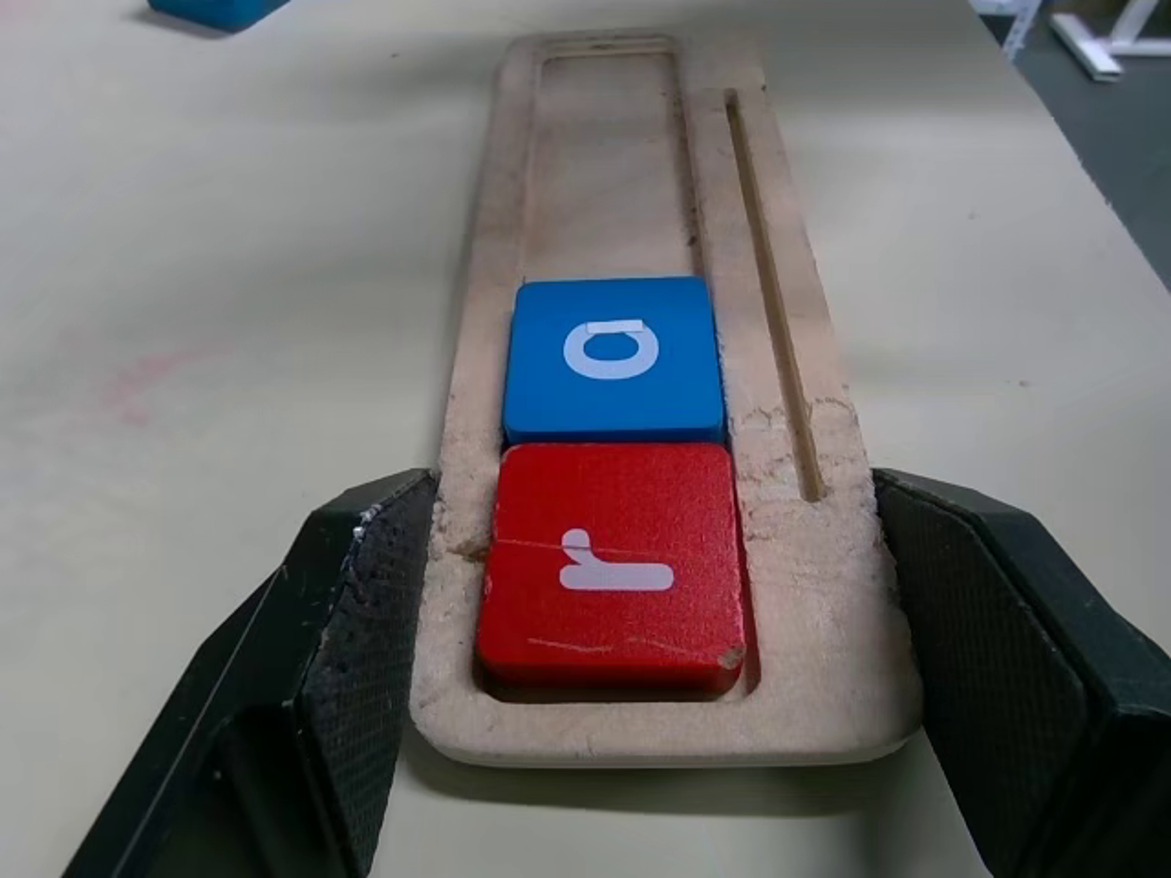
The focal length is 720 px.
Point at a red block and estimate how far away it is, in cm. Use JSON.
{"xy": [612, 580], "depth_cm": 8.6}
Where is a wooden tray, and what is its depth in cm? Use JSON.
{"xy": [635, 156], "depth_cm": 14.9}
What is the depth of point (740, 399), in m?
0.108
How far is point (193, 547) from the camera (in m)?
0.100
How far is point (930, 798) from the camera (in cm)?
8.2
